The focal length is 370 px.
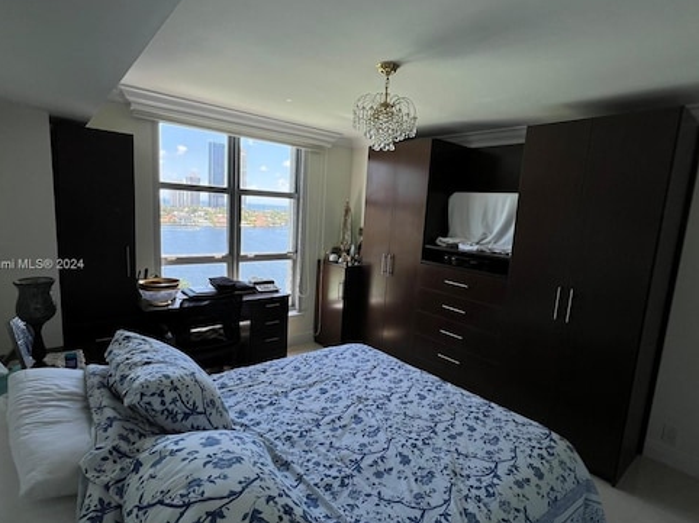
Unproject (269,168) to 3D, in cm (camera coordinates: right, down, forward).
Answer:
(-81, -95, 378)

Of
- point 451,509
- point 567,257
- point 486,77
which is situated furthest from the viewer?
point 567,257

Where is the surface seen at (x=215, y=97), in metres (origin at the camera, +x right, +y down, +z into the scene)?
(-1.00, -1.23, 2.81)

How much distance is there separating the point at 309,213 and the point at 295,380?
7.90 feet

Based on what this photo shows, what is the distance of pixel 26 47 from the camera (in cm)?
129

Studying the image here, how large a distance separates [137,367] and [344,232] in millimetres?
3188

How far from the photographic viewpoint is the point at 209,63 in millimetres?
2099

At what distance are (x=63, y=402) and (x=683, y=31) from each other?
106 inches

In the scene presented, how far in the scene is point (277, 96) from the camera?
264 centimetres

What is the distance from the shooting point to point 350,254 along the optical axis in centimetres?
409

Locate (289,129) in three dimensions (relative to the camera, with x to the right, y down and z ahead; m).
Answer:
(-0.56, -1.26, 3.54)

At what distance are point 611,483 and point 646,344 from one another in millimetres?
904

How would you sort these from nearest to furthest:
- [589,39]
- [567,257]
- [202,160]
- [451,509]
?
[451,509] → [589,39] → [567,257] → [202,160]

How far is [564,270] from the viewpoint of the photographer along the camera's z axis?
2405 mm

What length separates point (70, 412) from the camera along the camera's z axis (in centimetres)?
128

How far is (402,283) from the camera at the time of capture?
138 inches

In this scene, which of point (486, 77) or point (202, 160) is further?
point (202, 160)

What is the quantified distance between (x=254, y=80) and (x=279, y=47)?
0.59m

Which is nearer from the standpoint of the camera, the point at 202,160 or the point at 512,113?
the point at 512,113

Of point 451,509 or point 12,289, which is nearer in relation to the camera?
point 451,509

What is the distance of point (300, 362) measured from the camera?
86.4 inches

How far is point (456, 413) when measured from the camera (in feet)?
5.60

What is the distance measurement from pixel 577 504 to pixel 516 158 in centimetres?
254
